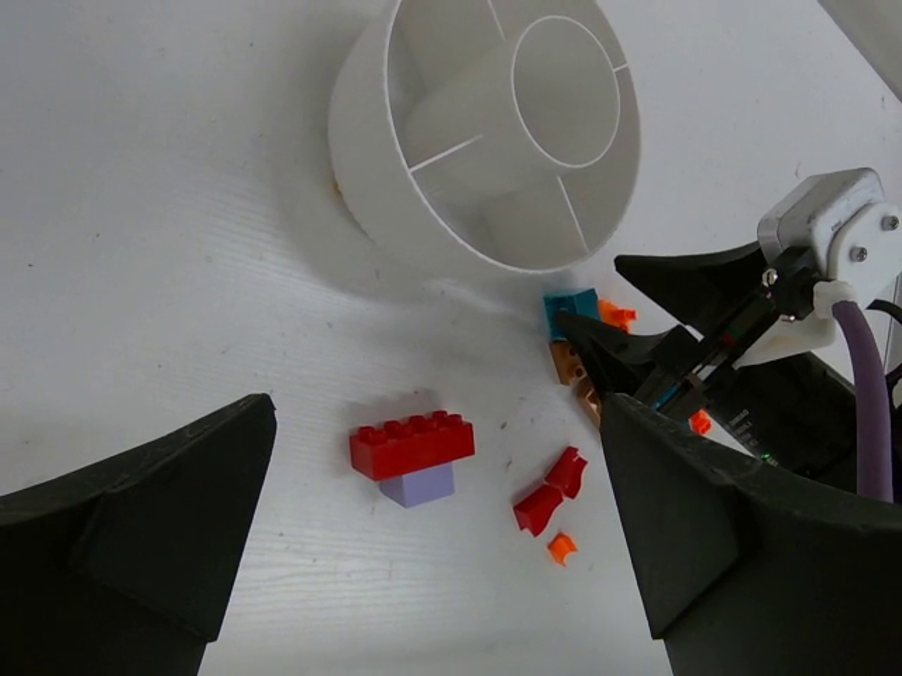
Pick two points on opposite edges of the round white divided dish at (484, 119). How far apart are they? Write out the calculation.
Real size ≈ 15.9 cm
Opposite edges: (330, 139), (639, 139)
Size in pixels = 639 - 330 = 309 px
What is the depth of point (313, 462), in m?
0.301
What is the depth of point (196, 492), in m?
0.108
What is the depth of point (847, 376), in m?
0.626
